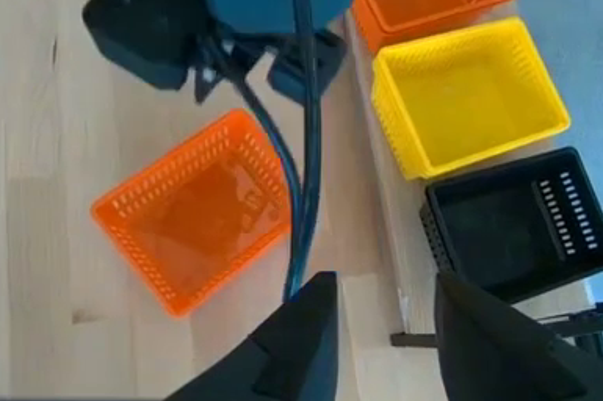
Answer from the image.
<question>To hide the part of the black basket at column 516, row 229, which half of the photo should you cover, the left or right?</question>
<answer>Right.</answer>
<question>If this photo were printed across a two-page spread, which page would the orange basket at column 196, row 215 be on, left or right?</question>
<answer>Left.</answer>
<question>If something struck the black basket at column 516, row 229 on its right as seen in the photo, would the black basket at column 516, row 229 move toward the edge or the middle of the frame?</question>
<answer>The middle.</answer>
